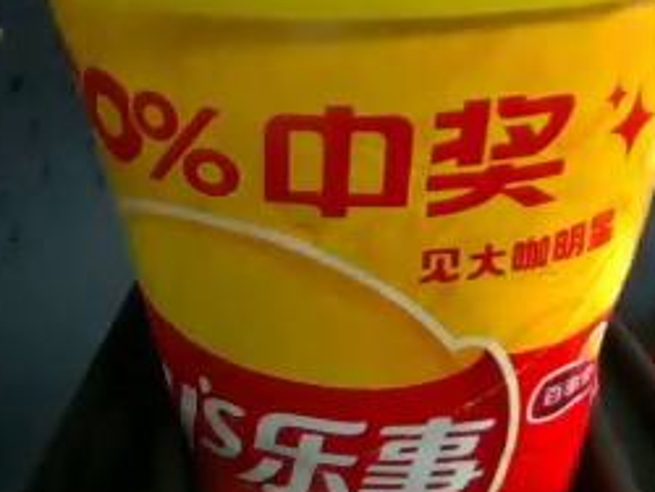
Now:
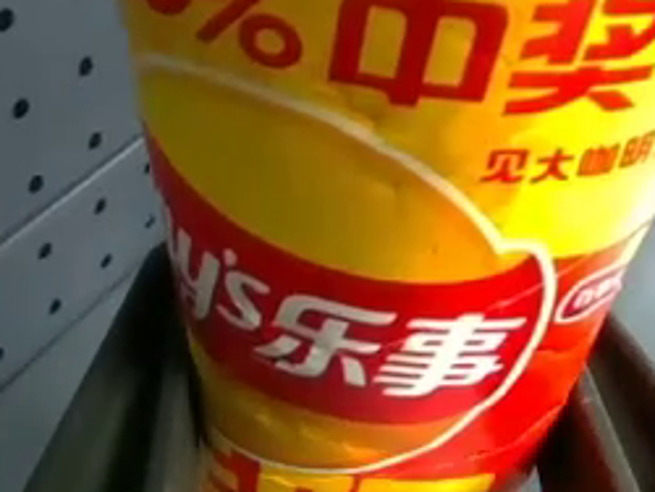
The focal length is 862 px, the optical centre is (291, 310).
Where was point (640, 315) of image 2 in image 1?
out of view
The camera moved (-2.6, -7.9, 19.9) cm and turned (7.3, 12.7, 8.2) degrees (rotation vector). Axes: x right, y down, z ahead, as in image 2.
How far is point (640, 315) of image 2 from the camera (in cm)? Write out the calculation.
In image 1: out of view, so can't triangulate
Depth ≈ 30.4 cm
